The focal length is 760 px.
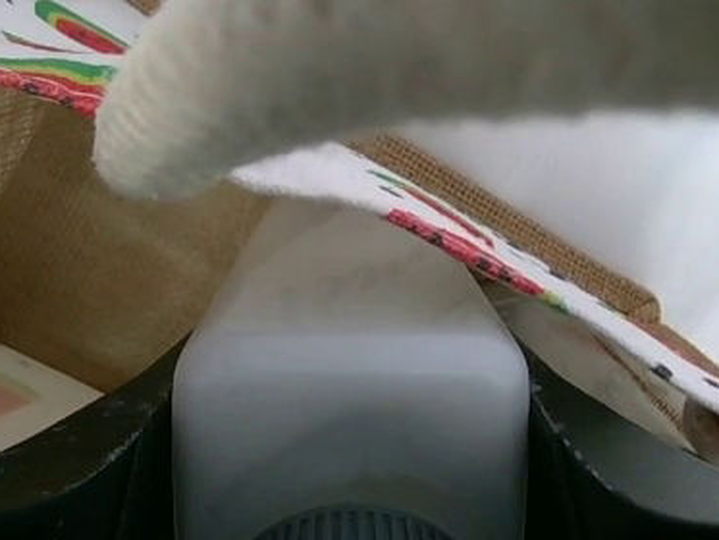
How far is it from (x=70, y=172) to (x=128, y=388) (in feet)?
0.50

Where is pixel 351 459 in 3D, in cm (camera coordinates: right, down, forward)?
(-0.1, 2.3, 9.5)

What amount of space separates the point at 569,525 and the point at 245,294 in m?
0.06

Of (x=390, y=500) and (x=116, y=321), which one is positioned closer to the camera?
(x=390, y=500)

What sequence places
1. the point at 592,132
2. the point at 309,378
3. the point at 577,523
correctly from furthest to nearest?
1. the point at 592,132
2. the point at 309,378
3. the point at 577,523

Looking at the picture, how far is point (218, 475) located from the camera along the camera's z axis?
0.10 m

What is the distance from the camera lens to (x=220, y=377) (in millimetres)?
95

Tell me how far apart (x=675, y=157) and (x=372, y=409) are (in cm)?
19.5

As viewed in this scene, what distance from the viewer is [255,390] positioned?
0.10m

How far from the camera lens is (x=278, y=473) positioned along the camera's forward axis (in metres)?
0.10

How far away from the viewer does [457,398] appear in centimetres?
9.7

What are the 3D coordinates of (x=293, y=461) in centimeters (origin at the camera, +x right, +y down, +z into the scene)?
(-0.8, 2.4, 9.5)

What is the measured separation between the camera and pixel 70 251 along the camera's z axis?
0.800 feet

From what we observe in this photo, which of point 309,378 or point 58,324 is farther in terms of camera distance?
point 58,324

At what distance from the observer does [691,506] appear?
0.206 ft

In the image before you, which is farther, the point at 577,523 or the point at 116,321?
the point at 116,321

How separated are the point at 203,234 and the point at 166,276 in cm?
1.9

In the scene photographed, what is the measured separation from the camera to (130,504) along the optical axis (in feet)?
0.25

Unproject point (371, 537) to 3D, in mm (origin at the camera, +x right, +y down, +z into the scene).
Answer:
(1, 30, 86)

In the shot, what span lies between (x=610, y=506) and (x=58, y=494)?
48 millimetres

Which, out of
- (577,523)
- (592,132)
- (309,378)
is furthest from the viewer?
(592,132)

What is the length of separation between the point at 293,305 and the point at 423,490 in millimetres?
30

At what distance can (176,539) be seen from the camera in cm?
9.4
